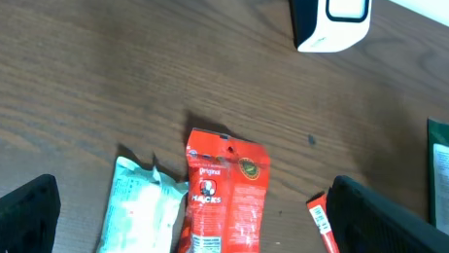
Question: Which side of the green packet located at (146, 192) is the inner side, facing the orange-and-white packet located at (317, 205), in the image, right or left?
Answer: right

Question: As the camera sees it, on which side, right or left, is the orange-and-white packet located at (317, 205) free to be touched without a sideways swipe also catching the green packet located at (146, 192)?
Answer: right

Question: If this photo were flipped upside down, would the larger red snack packet located at (228, 160) appear below the orange-and-white packet located at (317, 205)?
Answer: yes

